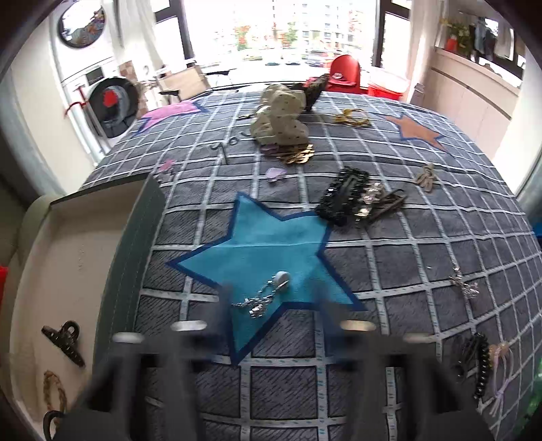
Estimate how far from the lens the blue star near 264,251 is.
14.7 cm
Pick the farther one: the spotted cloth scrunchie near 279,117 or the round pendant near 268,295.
the spotted cloth scrunchie
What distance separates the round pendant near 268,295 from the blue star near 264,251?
3.3 cm
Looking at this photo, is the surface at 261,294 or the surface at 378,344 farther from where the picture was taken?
the surface at 261,294
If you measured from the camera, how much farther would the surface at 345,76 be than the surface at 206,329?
117.4 cm
